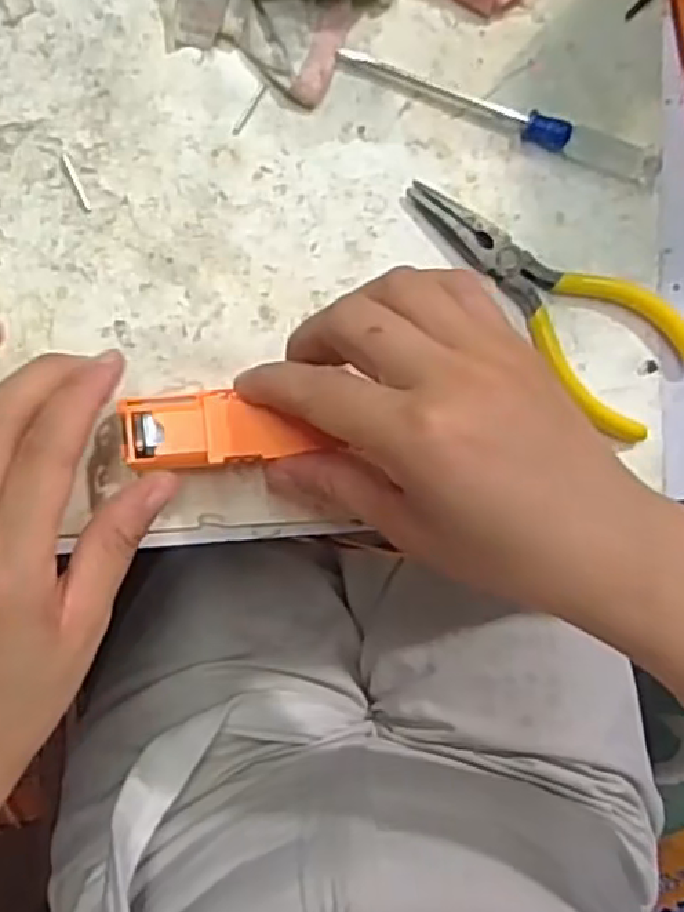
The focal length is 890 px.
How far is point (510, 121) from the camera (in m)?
0.324
